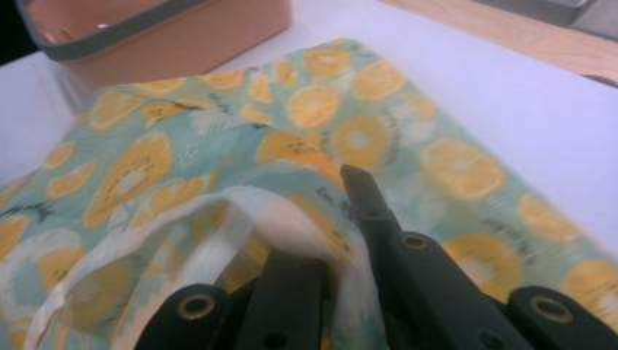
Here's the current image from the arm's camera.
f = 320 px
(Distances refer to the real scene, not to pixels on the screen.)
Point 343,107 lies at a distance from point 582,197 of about 17.9cm.
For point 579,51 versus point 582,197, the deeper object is point 579,51.
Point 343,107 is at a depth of 26.3cm.
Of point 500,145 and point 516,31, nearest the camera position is point 500,145.
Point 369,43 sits 35.2cm from the camera.
